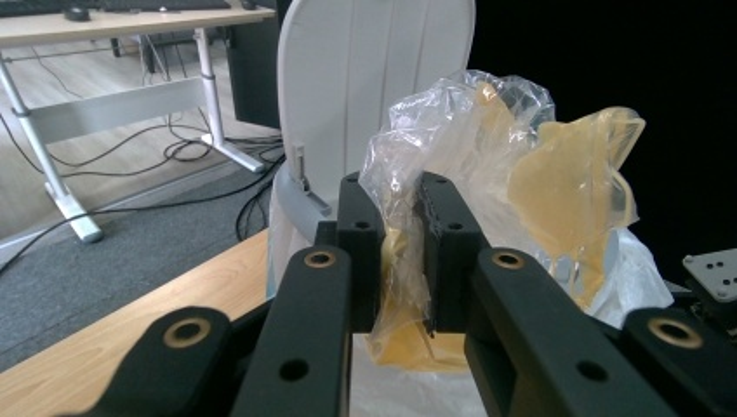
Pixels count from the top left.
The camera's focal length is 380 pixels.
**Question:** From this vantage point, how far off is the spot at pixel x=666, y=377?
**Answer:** 53 mm

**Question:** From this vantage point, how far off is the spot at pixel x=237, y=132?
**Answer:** 2205 mm

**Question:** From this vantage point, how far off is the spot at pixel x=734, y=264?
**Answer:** 308 mm

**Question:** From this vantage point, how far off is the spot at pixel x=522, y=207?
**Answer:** 134 mm

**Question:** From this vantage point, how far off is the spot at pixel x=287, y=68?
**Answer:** 198 mm

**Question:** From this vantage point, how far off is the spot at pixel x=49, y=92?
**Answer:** 2447 mm

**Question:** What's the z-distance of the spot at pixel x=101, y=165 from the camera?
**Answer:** 1815 mm

